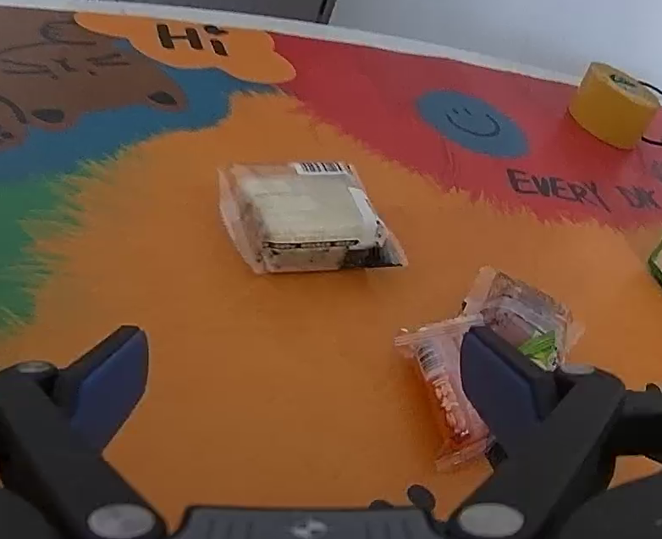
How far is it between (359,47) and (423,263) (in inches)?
10.25

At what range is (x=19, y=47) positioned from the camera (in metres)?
0.360

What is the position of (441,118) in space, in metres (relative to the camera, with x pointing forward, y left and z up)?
(0.461, -0.084, 0.112)

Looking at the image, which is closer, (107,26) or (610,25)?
(107,26)

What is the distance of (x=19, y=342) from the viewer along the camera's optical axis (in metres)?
0.220

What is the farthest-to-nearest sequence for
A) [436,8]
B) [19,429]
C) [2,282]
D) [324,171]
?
[436,8], [324,171], [2,282], [19,429]

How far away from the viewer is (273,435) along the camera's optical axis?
23.2 centimetres

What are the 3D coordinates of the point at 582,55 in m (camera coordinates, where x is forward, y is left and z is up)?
(1.054, -0.470, 0.382)

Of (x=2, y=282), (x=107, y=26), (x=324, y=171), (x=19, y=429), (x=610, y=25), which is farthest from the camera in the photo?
(x=610, y=25)

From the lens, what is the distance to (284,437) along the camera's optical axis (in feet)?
0.759

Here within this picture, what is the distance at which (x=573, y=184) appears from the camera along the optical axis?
0.455m

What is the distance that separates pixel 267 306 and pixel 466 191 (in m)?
0.178

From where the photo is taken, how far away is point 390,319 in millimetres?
295

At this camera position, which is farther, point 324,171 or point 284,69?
point 284,69

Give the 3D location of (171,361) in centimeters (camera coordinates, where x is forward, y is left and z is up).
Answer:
(23.9, 6.1, -3.7)

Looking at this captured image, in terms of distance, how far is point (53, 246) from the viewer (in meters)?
0.258

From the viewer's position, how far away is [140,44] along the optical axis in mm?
406

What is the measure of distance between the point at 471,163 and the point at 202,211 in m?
0.205

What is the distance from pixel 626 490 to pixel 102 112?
339 mm

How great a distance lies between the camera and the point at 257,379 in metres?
0.247

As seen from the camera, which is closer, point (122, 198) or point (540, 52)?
point (122, 198)

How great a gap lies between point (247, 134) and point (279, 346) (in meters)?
0.154

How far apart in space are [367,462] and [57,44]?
0.329m
